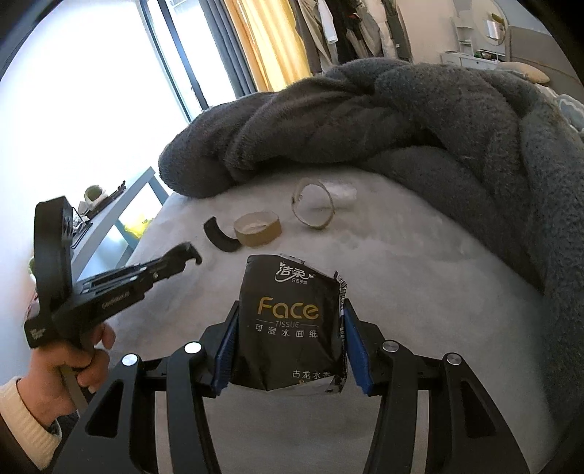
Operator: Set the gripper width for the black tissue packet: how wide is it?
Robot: The black tissue packet: about 4.9 centimeters.
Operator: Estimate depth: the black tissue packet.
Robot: 9.5 centimeters.
